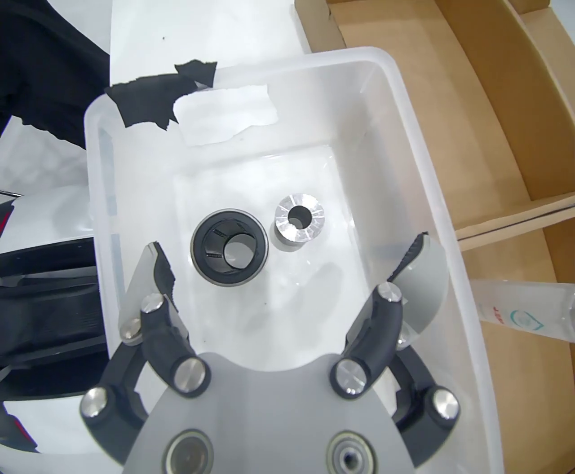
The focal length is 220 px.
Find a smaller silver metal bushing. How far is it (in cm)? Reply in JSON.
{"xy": [298, 220], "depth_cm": 17.4}
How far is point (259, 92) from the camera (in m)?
0.144
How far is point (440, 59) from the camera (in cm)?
24.4
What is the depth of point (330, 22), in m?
0.178
